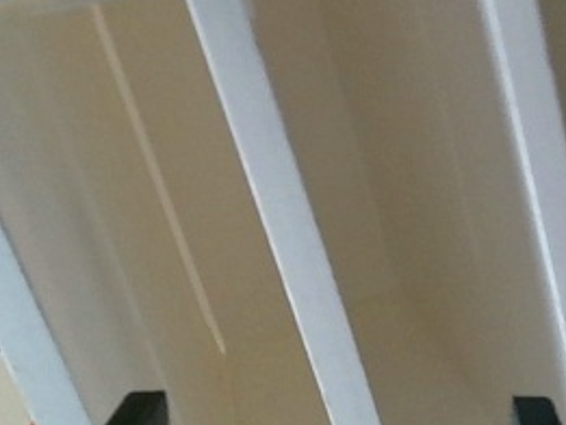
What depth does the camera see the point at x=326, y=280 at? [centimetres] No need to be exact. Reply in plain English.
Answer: In camera coordinates, the point at x=326, y=280 has a depth of 21 cm.
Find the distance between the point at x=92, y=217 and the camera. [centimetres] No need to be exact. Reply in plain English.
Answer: The range from the camera to the point at x=92, y=217 is 30 cm.
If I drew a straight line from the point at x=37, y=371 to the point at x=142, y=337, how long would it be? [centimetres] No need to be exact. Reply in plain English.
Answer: The point at x=37, y=371 and the point at x=142, y=337 are 12 cm apart.
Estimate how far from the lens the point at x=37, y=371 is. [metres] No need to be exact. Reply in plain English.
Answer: The point at x=37, y=371 appears at a camera distance of 0.21 m.
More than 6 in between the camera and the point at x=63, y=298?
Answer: Yes
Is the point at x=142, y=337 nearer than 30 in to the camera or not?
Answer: Yes
